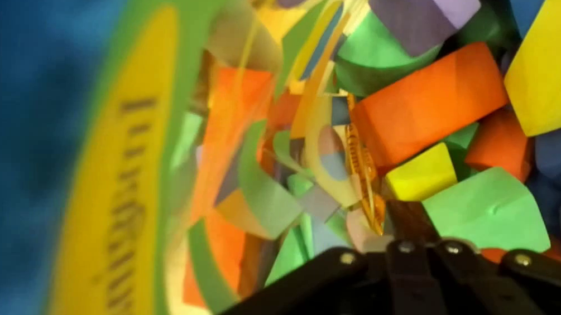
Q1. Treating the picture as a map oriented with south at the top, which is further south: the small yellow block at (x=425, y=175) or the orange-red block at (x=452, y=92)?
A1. the orange-red block

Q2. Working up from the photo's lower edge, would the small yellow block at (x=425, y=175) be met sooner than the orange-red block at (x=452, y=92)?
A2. yes

